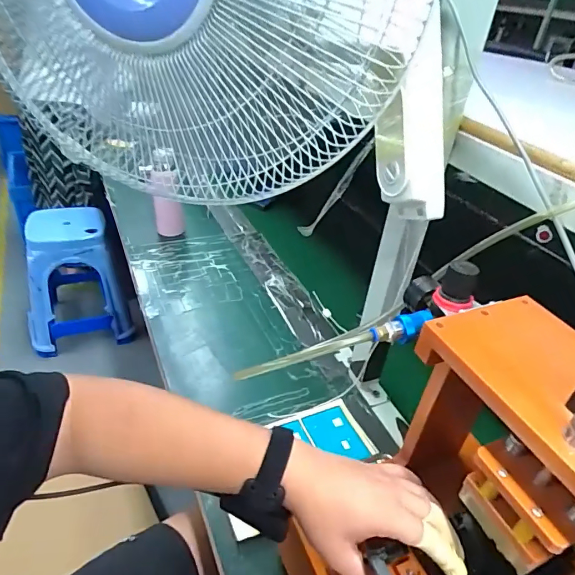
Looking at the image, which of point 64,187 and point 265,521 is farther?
point 64,187

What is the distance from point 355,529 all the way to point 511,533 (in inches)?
4.61

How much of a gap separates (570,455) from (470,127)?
39.1cm

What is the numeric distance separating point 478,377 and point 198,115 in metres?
0.30

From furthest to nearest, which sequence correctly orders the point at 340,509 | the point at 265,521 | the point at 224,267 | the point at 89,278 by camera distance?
the point at 89,278, the point at 224,267, the point at 265,521, the point at 340,509

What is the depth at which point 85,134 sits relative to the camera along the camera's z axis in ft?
1.44

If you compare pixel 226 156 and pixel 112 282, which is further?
pixel 112 282

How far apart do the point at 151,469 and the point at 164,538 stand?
11.83 inches

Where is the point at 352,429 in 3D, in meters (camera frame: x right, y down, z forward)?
(0.104, 0.226, 0.701)

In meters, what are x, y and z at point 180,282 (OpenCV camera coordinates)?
(-0.243, -0.012, 0.996)

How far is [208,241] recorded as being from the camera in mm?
1147

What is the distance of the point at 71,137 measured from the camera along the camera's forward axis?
444 mm

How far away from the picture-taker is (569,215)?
0.42 metres

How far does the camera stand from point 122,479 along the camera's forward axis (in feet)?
1.38

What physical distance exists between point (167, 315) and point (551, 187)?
0.71 metres

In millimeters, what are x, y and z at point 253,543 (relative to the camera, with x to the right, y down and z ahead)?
(-42, 318, 547)

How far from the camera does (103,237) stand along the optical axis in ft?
5.38

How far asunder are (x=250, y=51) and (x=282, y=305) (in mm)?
669

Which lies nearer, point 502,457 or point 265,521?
point 502,457

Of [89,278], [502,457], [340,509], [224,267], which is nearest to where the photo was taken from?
[502,457]

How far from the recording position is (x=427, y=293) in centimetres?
45.5

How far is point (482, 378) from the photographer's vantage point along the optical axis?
317mm

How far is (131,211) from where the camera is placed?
128.0 cm
